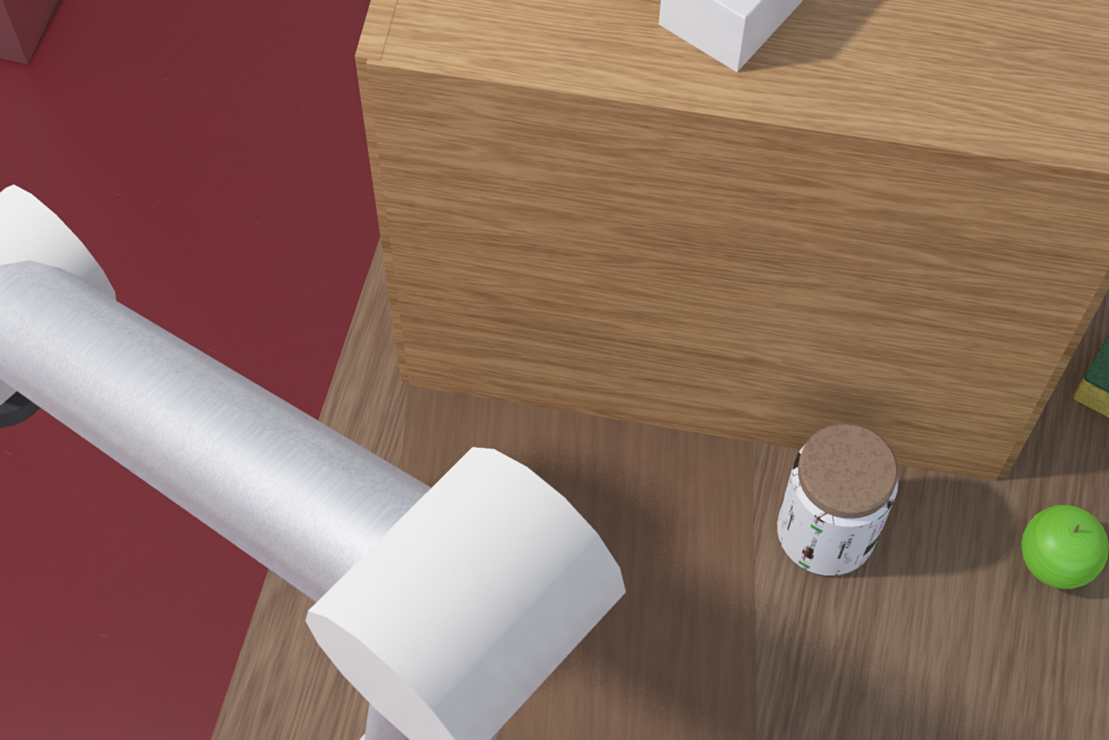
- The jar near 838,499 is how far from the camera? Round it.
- approximately 130 cm
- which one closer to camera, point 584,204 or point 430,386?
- point 584,204
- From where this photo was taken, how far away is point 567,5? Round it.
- approximately 113 cm
